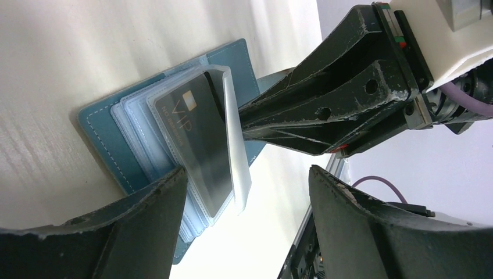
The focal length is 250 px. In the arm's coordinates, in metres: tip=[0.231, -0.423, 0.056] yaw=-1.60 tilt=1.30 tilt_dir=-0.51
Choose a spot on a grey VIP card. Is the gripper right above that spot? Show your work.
Grey VIP card: at (189, 107)
Going straight down, the gripper lands at: (234, 171)
Gap right in the image ≈ -0.021 m
Gap up in the image ≈ 0.038 m
Image right, in the arm's axes = (cos(yaw), sin(yaw)) = (cos(-1.60), sin(-1.60)) = (-0.029, -1.000)
Image up, in the arm's axes = (-sin(yaw), cos(yaw)) = (1.000, -0.029)
Move = gap right * image right + gap up * image up = -0.021 * (-0.029, -1.000) + 0.038 * (1.000, -0.029) = (0.039, 0.020) m
New position = tip + move = (0.231, -0.423) + (0.039, 0.020) = (0.270, -0.403) m
Distance to move = sqrt(0.039^2 + 0.020^2) = 0.044 m
Lined up (within 0.02 m)? 0.044 >= 0.02, so no
